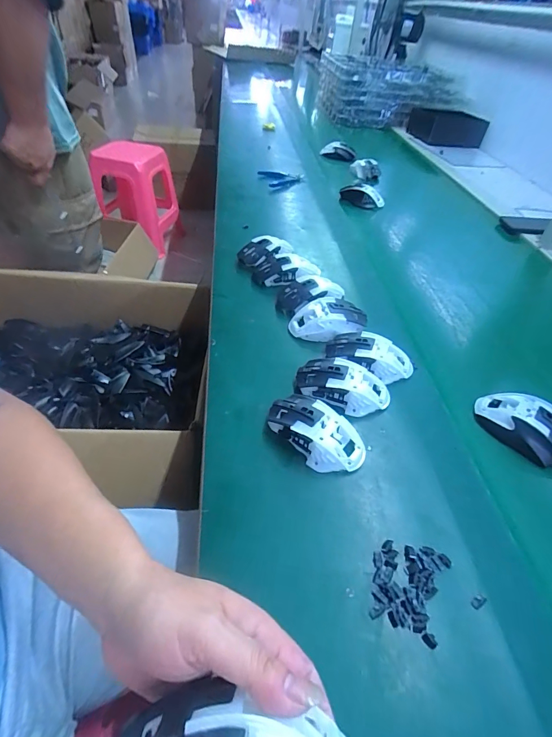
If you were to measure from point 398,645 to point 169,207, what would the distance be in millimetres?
2352

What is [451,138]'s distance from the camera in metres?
1.468

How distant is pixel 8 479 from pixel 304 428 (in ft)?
0.866

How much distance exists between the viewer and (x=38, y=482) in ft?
0.936

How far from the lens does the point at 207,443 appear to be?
1.391 feet

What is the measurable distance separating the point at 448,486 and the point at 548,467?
0.421 feet

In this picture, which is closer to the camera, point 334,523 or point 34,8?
point 334,523

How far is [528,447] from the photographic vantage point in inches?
16.79

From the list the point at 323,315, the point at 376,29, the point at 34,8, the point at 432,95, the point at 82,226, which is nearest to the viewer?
the point at 323,315

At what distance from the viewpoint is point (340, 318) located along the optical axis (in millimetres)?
539

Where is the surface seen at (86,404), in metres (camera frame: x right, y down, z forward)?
(-0.329, 0.063, 0.646)

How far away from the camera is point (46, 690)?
13.87 inches

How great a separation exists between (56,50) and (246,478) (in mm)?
1111

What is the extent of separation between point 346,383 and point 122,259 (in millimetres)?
1905

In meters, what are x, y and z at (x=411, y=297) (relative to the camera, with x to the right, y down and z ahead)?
(0.240, -0.126, 0.659)

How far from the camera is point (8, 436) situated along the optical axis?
12.25 inches

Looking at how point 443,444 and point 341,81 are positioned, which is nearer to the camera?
point 443,444

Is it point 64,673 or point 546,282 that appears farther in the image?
point 546,282

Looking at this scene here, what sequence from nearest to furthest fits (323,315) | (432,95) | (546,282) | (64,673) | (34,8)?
(64,673) < (323,315) < (34,8) < (546,282) < (432,95)

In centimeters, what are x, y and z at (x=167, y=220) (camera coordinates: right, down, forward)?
(-61.8, -84.3, 211.6)

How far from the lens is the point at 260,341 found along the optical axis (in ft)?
1.805

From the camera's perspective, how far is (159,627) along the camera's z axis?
198 millimetres

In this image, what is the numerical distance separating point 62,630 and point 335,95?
1922 mm
